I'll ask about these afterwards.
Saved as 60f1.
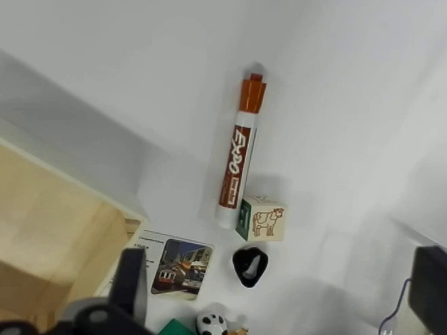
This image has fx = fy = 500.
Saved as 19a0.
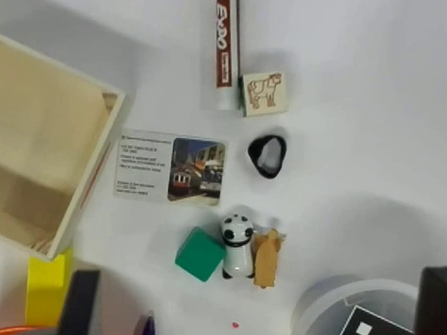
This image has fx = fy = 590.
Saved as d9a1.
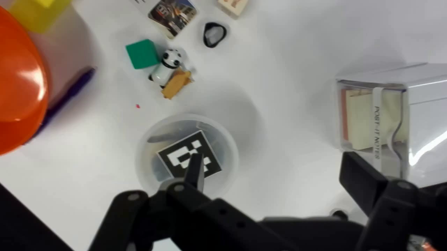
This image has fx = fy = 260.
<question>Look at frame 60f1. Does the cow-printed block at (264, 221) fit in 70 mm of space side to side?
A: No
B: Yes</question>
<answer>B: Yes</answer>
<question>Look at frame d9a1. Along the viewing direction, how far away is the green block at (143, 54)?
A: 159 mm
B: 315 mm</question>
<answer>B: 315 mm</answer>
